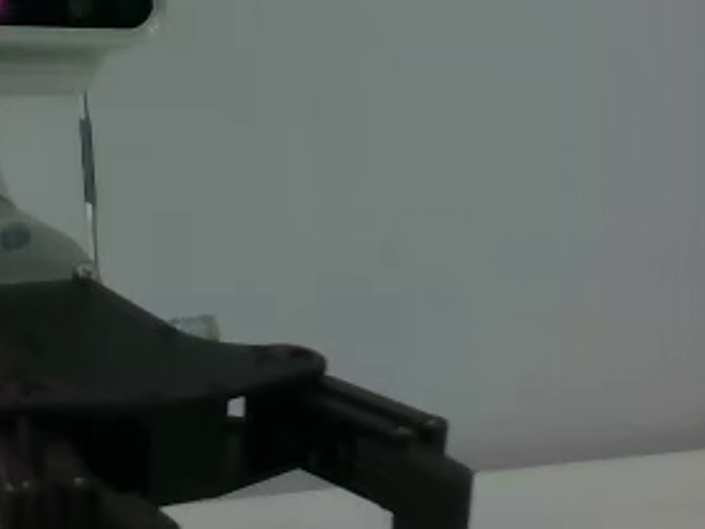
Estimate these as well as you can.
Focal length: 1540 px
How far into the scene is point (231, 37), counting from the camera? Answer in millimeters. -> 796mm.
Between point (95, 422) and point (98, 223), which is at greater depth? -> Point (98, 223).
Say how far point (98, 223) is from point (95, 422). Answer in millimeters. -> 458mm.
distance from camera to point (609, 52)? Answer in millimeters. -> 855mm.
What is the true 3D distance from point (629, 259) to point (655, 300)? Answer in millimeters. -> 29mm.
